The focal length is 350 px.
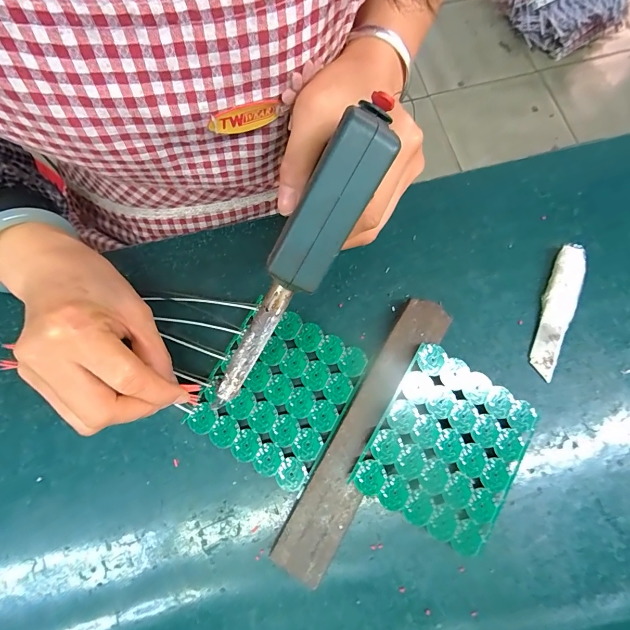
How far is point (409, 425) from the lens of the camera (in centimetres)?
22.9

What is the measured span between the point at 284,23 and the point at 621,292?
0.299 m

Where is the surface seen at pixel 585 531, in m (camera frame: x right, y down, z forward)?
(0.178, 0.143, 0.231)

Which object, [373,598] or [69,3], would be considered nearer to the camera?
[69,3]

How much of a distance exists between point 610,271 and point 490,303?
0.329 ft

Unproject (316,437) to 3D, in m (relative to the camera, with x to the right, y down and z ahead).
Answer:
(0.001, 0.085, 0.241)

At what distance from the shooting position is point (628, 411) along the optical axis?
0.812 ft

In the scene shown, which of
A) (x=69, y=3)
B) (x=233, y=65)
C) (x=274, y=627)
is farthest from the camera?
(x=274, y=627)

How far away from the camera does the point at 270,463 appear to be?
0.779 feet

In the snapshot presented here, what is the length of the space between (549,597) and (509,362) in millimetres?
147

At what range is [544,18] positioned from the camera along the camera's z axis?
4.037 feet

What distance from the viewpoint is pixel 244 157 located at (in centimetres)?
23.2

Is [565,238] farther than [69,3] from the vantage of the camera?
Yes

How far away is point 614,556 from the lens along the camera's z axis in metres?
0.227

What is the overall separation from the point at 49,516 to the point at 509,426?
0.325 m

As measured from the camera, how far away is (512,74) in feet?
4.458

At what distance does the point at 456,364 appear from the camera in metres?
0.241

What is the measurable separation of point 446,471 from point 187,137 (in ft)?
0.864

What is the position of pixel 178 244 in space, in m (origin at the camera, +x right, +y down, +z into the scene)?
(-0.114, -0.059, 0.288)

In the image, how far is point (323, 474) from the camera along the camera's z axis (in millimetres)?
229

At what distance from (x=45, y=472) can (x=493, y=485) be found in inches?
12.28

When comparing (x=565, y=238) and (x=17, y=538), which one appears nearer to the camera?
(x=17, y=538)

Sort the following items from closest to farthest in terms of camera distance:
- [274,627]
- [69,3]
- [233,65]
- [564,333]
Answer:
1. [69,3]
2. [233,65]
3. [274,627]
4. [564,333]
